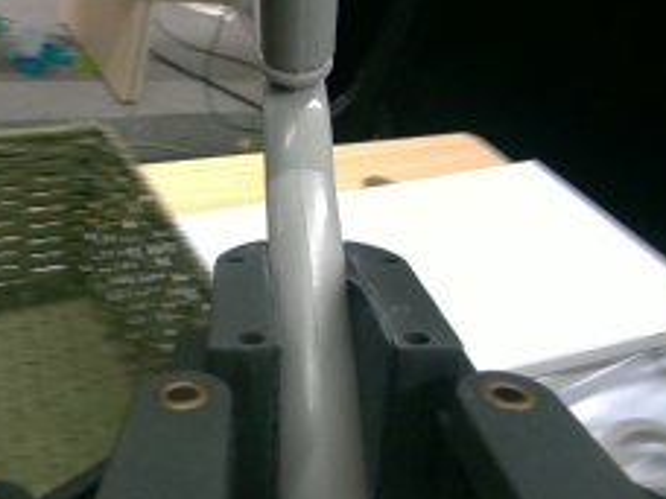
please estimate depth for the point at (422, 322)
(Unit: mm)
87 millimeters

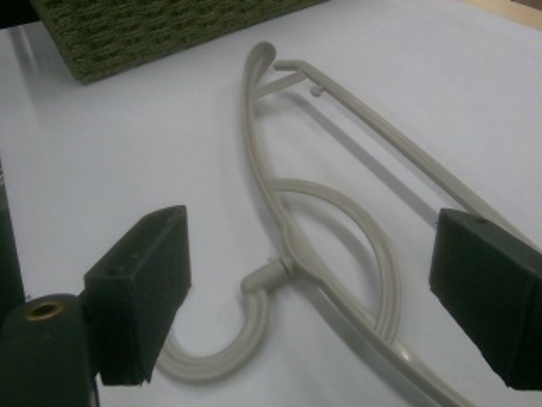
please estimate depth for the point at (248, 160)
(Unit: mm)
274 millimeters

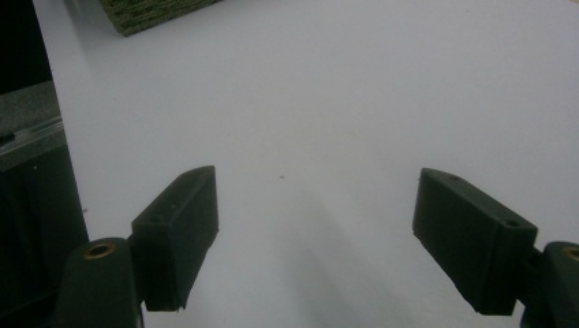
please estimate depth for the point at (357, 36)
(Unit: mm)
307 millimeters

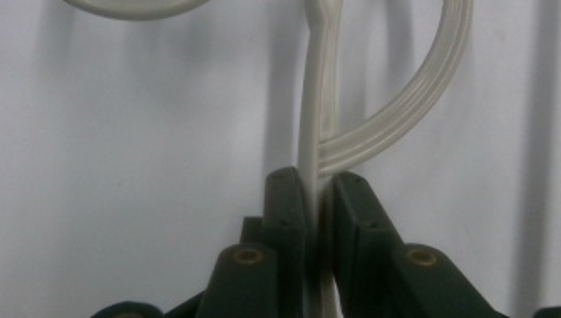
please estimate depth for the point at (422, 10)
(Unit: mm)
148 millimeters

